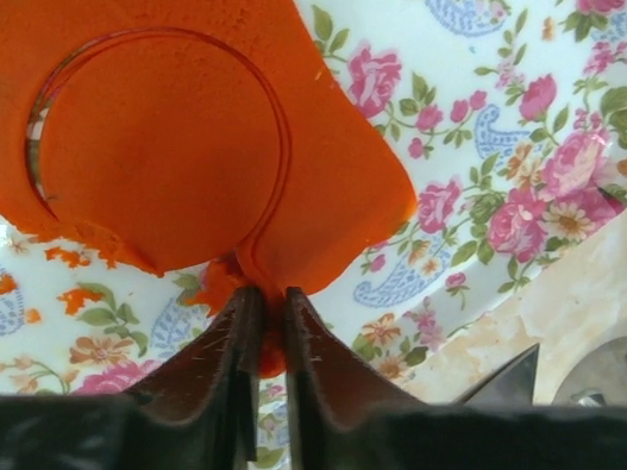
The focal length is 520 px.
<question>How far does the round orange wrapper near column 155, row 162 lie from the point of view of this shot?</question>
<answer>~13.3 cm</answer>
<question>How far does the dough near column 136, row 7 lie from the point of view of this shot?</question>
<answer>~11.7 cm</answer>
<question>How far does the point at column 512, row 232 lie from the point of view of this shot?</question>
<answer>~20.6 cm</answer>
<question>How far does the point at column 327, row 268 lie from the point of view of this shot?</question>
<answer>~17.3 cm</answer>
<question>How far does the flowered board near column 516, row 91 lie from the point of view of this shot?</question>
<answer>~17.6 cm</answer>
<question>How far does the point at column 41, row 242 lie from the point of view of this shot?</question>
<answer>~13.2 cm</answer>
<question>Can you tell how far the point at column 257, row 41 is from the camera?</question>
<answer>~13.2 cm</answer>
